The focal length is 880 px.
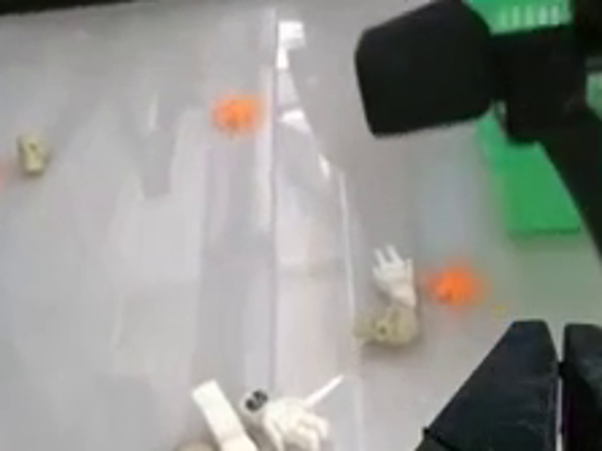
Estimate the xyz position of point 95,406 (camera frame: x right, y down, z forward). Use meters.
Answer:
(-0.075, 0.069, 0.355)

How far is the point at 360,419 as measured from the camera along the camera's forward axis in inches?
12.79

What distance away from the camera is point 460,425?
0.249ft

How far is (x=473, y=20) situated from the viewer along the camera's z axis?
0.794ft

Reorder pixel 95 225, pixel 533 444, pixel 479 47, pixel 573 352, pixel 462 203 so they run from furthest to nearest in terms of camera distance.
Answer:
pixel 95 225, pixel 462 203, pixel 479 47, pixel 573 352, pixel 533 444

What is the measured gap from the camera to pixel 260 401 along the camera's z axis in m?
0.328

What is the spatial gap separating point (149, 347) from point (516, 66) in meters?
0.202

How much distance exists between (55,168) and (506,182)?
245 mm

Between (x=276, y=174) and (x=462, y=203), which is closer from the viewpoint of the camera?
(x=462, y=203)

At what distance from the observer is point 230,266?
40.5cm

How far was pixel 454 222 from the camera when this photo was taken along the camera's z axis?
1.315 feet

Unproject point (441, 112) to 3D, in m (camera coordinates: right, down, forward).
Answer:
(0.039, -0.032, 0.242)

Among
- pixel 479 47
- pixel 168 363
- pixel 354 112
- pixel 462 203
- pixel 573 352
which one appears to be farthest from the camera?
pixel 354 112

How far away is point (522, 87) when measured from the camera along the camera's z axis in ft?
0.798

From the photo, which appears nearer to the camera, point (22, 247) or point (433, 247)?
point (433, 247)

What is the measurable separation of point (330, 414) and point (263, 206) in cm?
13.4

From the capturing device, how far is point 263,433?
1.071 feet

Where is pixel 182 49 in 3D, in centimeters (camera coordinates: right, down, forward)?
(-7.0, -11.0, 57.7)

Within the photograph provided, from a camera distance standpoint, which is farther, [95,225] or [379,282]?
[95,225]

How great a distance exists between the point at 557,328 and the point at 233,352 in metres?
0.130

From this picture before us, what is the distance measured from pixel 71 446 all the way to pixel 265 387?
2.81 inches

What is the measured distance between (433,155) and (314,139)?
0.218 feet

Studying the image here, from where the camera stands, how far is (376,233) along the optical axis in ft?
1.330
